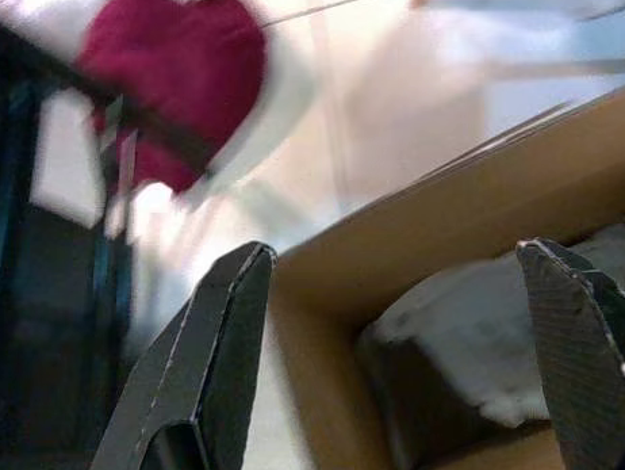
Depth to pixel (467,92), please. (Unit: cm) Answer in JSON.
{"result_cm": 80.9}
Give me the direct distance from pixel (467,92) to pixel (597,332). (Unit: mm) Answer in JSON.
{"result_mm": 791}
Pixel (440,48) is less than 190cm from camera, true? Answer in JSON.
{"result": true}
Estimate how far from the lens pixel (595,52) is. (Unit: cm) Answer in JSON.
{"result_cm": 76.8}
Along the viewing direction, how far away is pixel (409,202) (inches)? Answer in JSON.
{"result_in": 14.2}
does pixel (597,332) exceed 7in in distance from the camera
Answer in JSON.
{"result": false}
